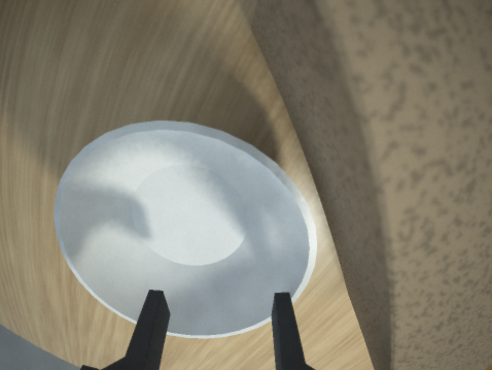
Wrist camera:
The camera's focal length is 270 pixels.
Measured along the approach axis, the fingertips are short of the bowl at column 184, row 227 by 3 cm.
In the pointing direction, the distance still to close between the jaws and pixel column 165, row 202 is 4 cm.
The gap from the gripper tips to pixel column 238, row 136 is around 8 cm.
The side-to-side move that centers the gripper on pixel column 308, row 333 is 6 cm to the right.
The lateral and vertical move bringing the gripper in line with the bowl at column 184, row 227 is 2 cm to the left and 2 cm up.
